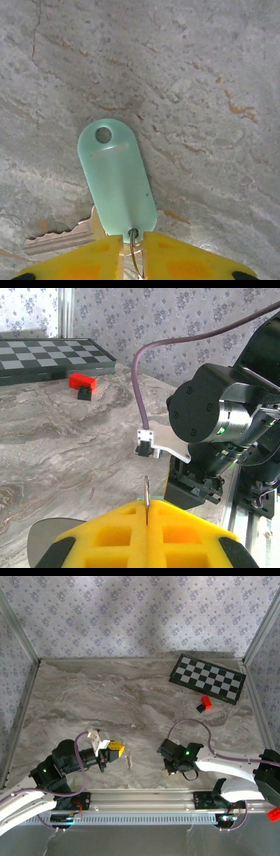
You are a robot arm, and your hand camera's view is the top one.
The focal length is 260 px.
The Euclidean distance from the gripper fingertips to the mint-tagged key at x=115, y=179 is 0.026 m.
